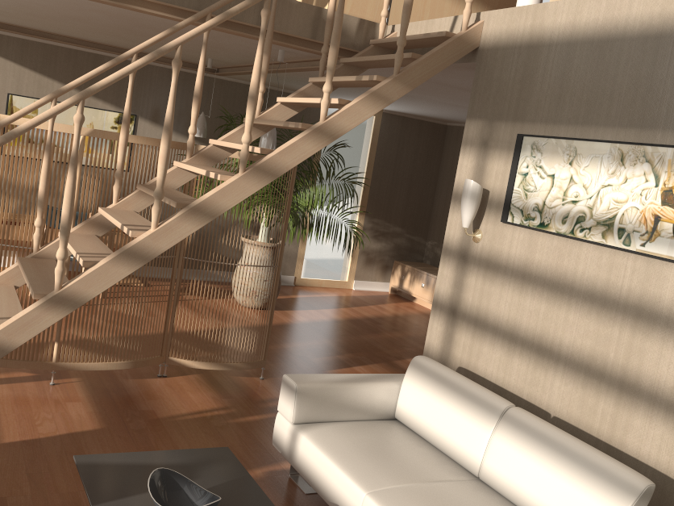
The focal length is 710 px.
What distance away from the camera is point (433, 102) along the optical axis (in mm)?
7158

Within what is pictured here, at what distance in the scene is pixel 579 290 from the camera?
11.5ft

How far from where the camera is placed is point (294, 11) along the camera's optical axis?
4.78 m

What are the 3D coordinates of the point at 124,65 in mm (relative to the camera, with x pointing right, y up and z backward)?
(-2299, 2024, -7618)

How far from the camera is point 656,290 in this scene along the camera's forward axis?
3133mm

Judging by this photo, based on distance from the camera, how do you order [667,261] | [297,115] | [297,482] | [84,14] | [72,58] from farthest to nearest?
[297,115]
[72,58]
[84,14]
[297,482]
[667,261]

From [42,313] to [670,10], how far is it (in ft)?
10.4

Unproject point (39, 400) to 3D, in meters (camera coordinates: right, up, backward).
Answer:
(-1.78, -0.88, -4.25)

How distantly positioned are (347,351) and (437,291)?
87.8 inches

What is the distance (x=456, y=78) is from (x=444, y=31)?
95 centimetres

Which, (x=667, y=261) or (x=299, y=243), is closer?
(x=667, y=261)

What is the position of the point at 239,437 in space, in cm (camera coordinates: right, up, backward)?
(-58, -109, -423)

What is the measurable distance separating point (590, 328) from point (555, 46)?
1.47 m

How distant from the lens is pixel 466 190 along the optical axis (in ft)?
13.2

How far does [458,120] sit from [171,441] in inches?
246

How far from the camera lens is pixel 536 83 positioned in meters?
3.83

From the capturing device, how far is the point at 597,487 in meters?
2.77

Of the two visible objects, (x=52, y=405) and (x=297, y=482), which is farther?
(x=52, y=405)

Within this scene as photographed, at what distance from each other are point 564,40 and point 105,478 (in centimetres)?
301

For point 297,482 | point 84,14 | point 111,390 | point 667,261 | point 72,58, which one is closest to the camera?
point 667,261

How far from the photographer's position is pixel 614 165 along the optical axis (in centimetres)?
335

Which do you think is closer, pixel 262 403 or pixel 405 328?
pixel 262 403

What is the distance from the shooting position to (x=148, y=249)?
139 inches
